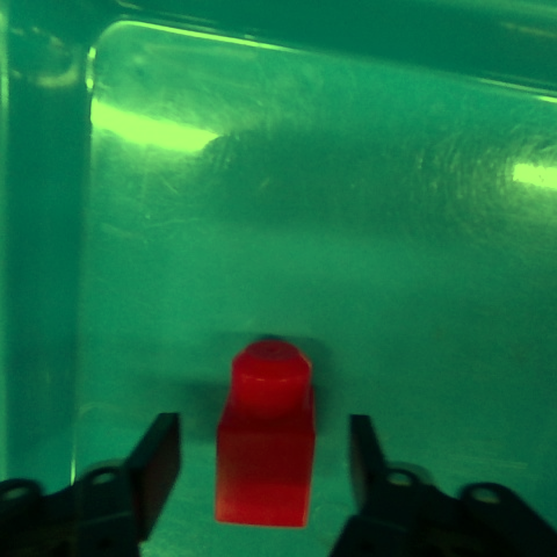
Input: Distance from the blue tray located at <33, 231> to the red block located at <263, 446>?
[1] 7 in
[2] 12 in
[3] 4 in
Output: 3
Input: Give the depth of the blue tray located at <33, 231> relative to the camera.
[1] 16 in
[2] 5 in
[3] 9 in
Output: 2
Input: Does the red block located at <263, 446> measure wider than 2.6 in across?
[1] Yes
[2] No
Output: 2
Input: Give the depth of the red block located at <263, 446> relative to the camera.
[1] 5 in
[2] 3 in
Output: 1
